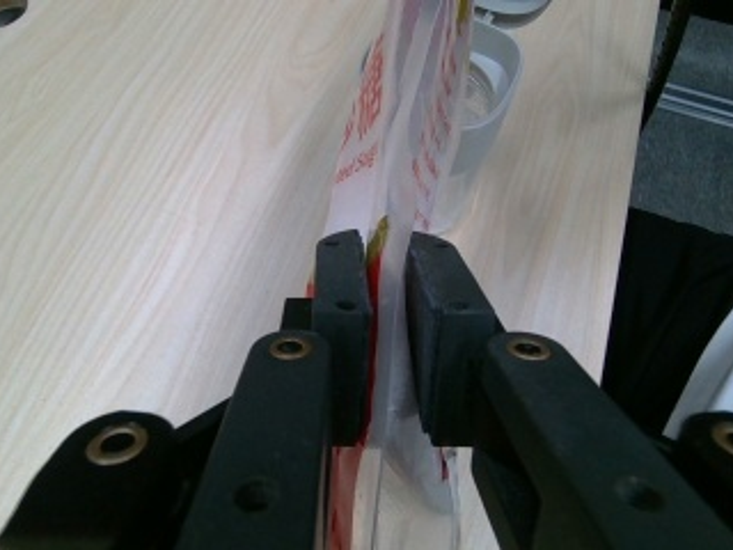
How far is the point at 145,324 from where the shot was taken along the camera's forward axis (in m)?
0.29

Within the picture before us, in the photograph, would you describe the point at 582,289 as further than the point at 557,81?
No

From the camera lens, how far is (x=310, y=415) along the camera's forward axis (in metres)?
0.06

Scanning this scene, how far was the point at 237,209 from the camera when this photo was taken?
32.3 centimetres

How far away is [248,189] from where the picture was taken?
331 mm

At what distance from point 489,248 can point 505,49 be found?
0.385 feet

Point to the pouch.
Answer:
(404, 138)

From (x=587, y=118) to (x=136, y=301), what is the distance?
1.103 ft

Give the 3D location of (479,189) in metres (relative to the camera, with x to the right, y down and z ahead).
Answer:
(0.076, -0.058, 0.338)

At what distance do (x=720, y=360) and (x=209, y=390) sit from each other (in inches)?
13.37

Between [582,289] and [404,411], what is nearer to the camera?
[404,411]

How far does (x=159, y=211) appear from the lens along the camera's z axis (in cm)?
32.1

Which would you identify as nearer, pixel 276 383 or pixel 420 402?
pixel 276 383

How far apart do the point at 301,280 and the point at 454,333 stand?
229 millimetres

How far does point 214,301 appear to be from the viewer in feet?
0.97

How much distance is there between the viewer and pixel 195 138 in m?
0.35

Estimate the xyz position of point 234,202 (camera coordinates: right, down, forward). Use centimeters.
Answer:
(-8.7, -4.8, 32.6)

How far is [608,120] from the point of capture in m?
0.37
